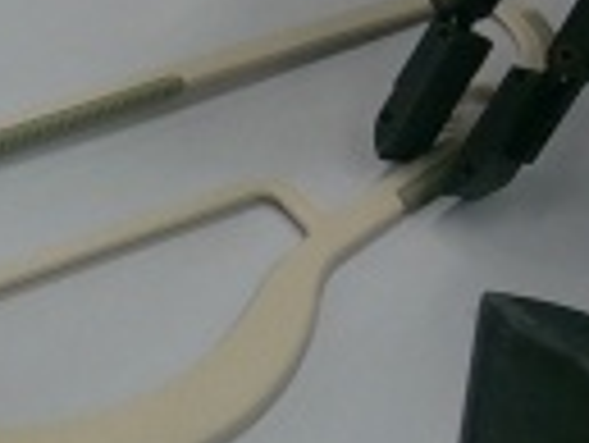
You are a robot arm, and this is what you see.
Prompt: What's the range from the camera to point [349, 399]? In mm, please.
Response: Roughly 242 millimetres from the viewpoint.

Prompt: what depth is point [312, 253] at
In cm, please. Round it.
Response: Maybe 28 centimetres.

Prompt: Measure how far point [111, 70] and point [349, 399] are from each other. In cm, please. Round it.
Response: About 15 centimetres, straight-line.

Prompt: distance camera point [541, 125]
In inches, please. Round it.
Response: Close to 11 inches.

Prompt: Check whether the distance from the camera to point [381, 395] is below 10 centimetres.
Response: No

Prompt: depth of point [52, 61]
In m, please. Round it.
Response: 0.33 metres from the camera.

